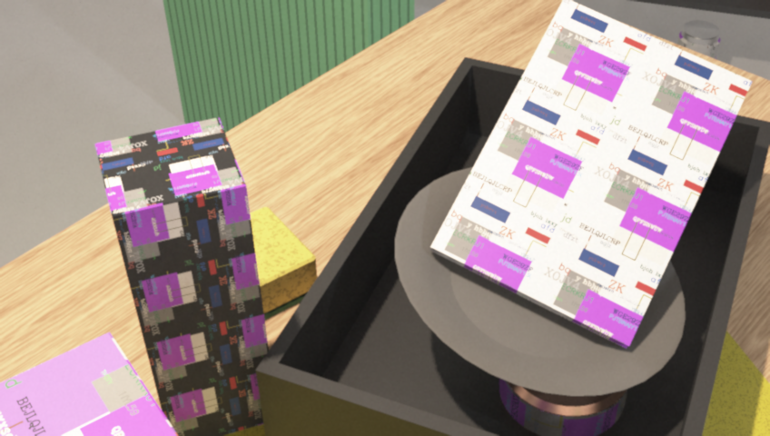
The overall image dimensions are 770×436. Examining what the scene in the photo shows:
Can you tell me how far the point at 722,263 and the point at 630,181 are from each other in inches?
5.81

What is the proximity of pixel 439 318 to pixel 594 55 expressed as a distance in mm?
225

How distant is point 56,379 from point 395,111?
63.2cm

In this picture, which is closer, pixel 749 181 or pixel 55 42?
pixel 749 181

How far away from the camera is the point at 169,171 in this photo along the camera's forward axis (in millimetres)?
560

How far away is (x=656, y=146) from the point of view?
0.70 meters

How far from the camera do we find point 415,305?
64.0cm

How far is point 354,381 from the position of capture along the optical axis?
27.83 inches

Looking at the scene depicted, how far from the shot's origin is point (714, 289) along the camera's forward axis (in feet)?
2.52

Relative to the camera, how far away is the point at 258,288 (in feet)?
1.98

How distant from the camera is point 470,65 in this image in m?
0.87

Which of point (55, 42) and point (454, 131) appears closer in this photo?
point (454, 131)

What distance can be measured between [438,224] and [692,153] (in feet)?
0.59

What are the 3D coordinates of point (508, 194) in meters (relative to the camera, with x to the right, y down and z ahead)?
(0.084, -0.016, 0.692)

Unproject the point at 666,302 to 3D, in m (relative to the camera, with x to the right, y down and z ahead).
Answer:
(0.192, 0.058, 0.693)

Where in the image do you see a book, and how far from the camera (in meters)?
[593,171], 0.696 meters

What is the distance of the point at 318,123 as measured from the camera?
941 millimetres

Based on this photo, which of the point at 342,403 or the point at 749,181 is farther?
the point at 749,181
